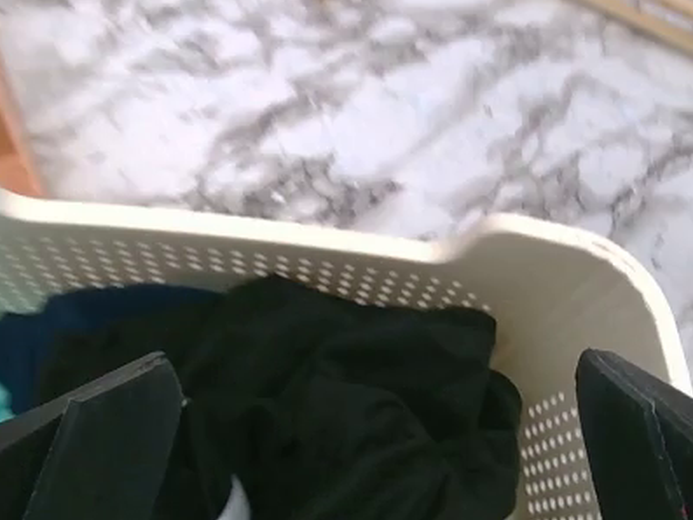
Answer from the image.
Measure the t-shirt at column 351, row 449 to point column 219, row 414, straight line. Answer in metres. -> 0.058
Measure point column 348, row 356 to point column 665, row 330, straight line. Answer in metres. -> 0.134
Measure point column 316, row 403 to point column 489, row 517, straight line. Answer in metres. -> 0.086
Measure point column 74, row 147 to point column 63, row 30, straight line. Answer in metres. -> 0.104
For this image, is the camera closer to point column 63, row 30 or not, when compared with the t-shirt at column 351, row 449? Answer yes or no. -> No.
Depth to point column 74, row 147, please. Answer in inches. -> 19.4
